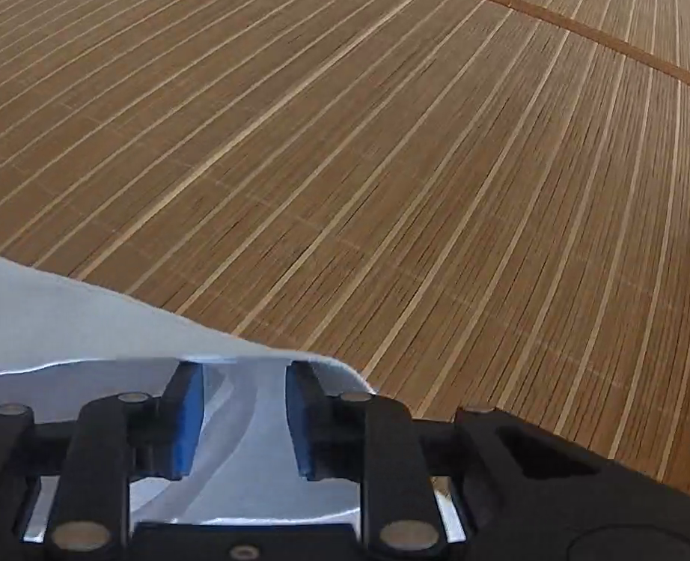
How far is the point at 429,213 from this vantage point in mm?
255

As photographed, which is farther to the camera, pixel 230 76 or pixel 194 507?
pixel 230 76

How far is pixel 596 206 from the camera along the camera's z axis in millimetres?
265

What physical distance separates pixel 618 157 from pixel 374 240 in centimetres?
16.3

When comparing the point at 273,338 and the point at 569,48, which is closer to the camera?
the point at 273,338

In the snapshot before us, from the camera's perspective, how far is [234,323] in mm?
213

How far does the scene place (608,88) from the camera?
33.7 centimetres

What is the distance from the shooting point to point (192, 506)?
0.499 feet

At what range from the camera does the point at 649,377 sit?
20.9 cm

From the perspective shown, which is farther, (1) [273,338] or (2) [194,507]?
(1) [273,338]

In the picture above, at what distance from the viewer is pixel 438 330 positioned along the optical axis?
218mm

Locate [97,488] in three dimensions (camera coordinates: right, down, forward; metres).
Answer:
(-0.031, 0.027, 0.064)

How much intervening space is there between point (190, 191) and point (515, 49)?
247 millimetres

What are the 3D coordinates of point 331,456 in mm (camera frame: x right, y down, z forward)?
(-2, 32, 98)

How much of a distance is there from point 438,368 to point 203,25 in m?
0.29

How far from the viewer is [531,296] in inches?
9.07

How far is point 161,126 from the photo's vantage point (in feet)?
0.93

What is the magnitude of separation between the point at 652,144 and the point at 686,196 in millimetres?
43

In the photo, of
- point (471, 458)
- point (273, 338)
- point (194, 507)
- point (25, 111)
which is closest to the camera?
point (471, 458)

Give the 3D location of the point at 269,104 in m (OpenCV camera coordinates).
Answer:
(-0.040, -0.097, 0.297)

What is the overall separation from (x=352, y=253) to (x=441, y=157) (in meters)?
0.08

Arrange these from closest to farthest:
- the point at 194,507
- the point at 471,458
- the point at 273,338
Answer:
the point at 471,458 → the point at 194,507 → the point at 273,338
